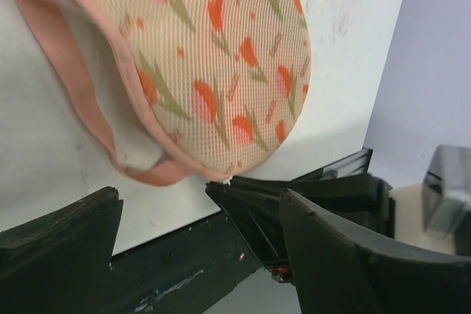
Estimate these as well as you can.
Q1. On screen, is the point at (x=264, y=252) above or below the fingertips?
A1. Below.

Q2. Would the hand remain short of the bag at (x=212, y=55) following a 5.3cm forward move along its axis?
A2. Yes.

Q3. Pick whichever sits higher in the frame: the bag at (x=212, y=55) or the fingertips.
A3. The bag at (x=212, y=55).

